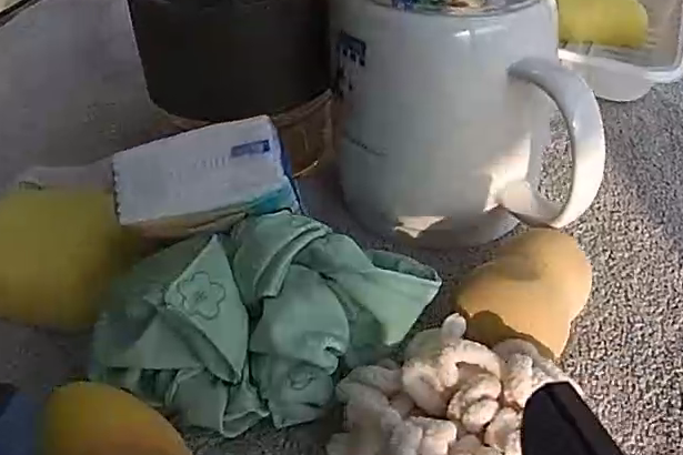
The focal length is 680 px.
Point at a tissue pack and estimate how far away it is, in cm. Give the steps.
Pixel: (203, 174)
Opposite edges: (115, 201), (285, 159)
Size in the image = √((285 − 115)² + (201 − 159)²) = 175 px
Physical size ≈ 5.3 cm
Depth = focal length × physical size / size in the image = 680 × 5.3 / 175 = 20.6 cm
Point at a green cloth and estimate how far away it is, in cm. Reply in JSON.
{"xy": [259, 319], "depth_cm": 19.6}
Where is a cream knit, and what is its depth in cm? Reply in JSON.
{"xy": [453, 441], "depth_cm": 16.3}
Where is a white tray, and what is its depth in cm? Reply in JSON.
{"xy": [642, 41], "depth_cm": 38.1}
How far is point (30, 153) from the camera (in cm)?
34.9
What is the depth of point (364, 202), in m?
0.27
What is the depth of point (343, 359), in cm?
19.6
